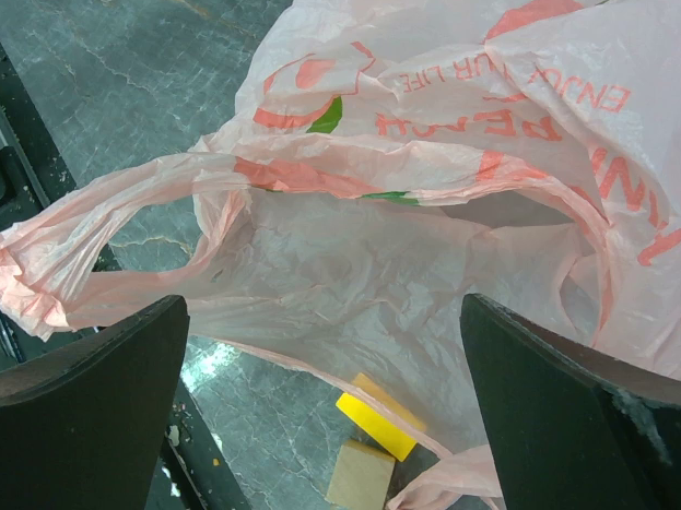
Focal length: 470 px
the yellow block offset from gripper (L/R) = right 1.6 inches
gripper approach offset of the plastic bag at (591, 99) = 1.7 inches
gripper lateral delta to the plastic bag = right 3.2 inches
